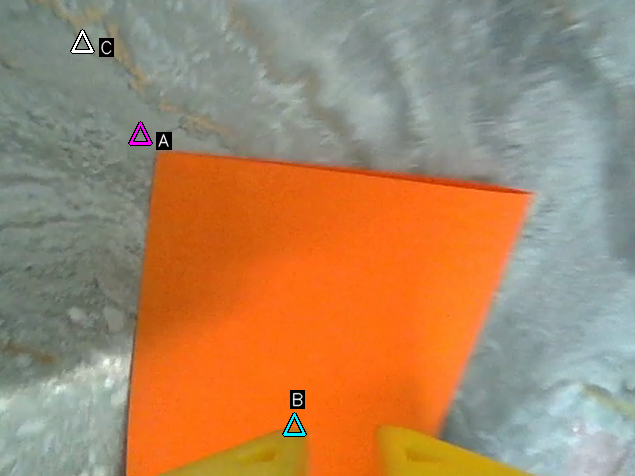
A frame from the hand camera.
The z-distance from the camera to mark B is 5.2 in.
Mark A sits 3.4 in from the camera.
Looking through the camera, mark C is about 3.0 in away.
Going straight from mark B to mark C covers 3.8 in.
